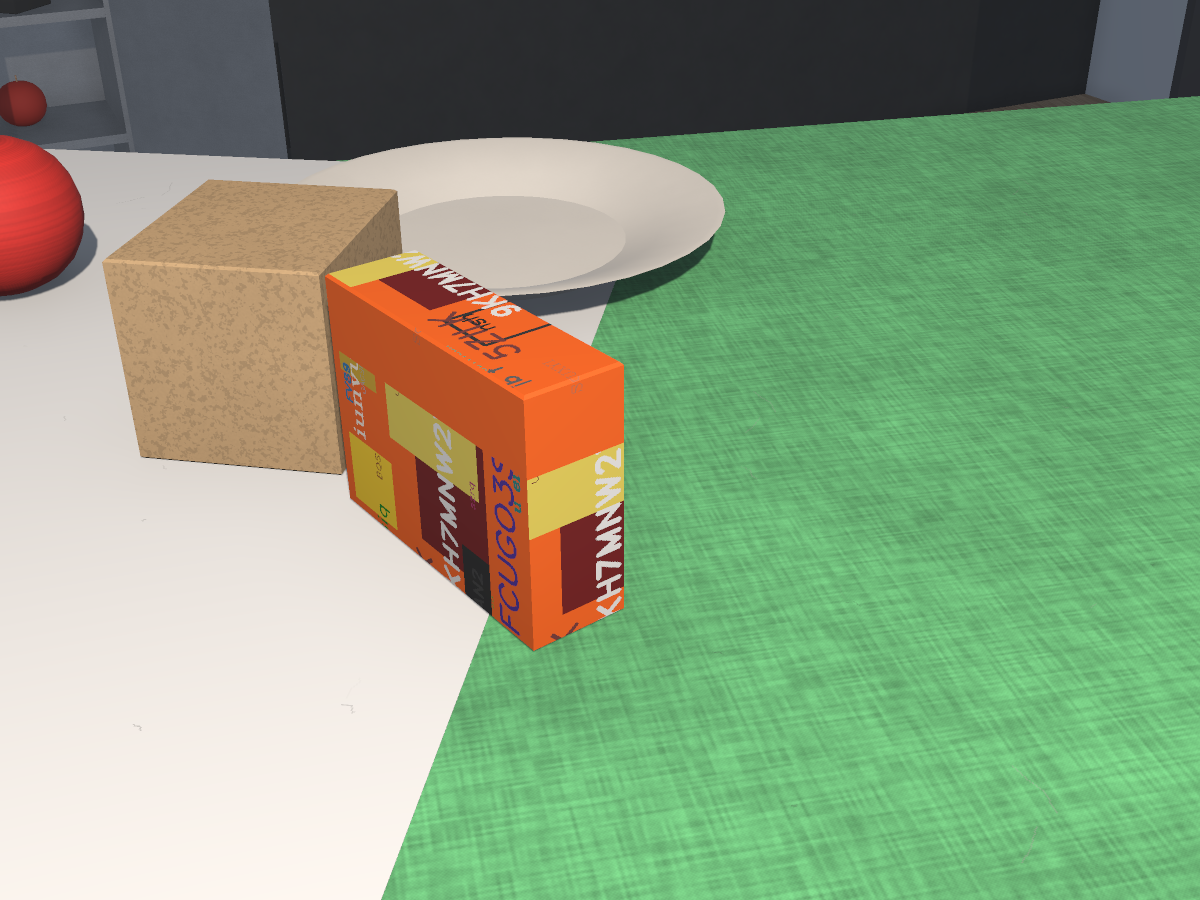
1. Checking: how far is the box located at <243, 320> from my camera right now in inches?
About 15.7 in from the camera.
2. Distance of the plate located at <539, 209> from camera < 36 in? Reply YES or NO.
YES
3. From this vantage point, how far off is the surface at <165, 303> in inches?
Roughly 15.8 in.
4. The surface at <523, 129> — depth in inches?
I'd estimate 121.9 in.
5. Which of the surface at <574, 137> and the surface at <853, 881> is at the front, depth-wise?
The surface at <853, 881> is in front.
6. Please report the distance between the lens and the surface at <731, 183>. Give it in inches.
Close to 25.6 in.
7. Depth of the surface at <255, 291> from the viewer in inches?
Around 15.5 in.
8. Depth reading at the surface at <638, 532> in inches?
Somewhere near 15.4 in.
